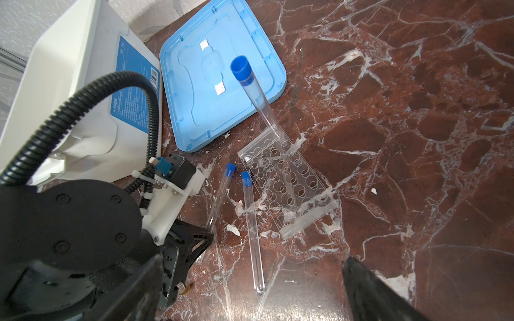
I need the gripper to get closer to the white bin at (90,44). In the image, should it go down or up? up
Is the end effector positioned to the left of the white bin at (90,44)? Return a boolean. false
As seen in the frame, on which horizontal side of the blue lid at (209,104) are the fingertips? right
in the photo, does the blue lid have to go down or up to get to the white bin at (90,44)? up
